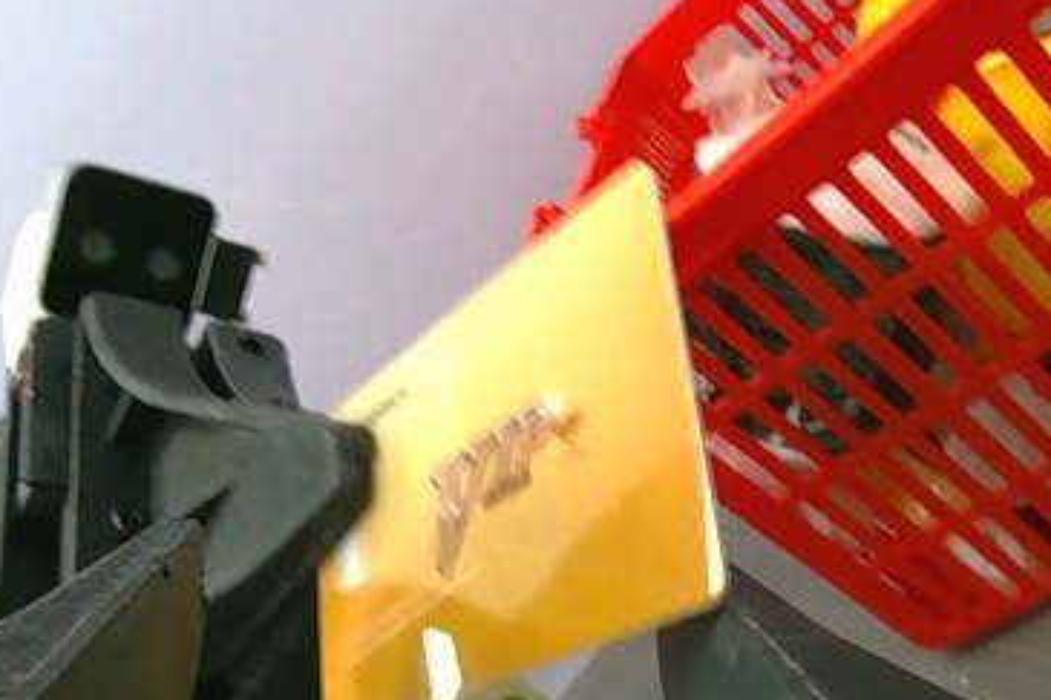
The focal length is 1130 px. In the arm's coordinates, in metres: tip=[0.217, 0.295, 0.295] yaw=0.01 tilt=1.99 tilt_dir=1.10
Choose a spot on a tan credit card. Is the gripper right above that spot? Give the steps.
Tan credit card: pixel (539, 528)
Going straight down, the gripper lands at: (452, 590)
Offset right in the image ≈ 0.016 m
Offset up in the image ≈ -0.009 m (measured in the arm's xy plane; from this camera angle, the point appears above the landing spot)
Image right, in the arm's axes = (cos(yaw), sin(yaw)) = (cos(0.01), sin(0.01)) = (1.000, 0.010)
Image up, in the arm's axes = (-sin(yaw), cos(yaw)) = (-0.010, 1.000)
Move = offset right × image right + offset up × image up = 0.016 × (1.000, 0.010) + (-0.009) × (-0.010, 1.000) = (0.016, -0.009) m
Goal = tip + move = (0.217, 0.295) + (0.016, -0.009) = (0.233, 0.286) m
Distance to move = √(0.016² + (-0.009)²) = 0.018 m
Lined up (within 0.02 m)? 0.018 < 0.02, so yes
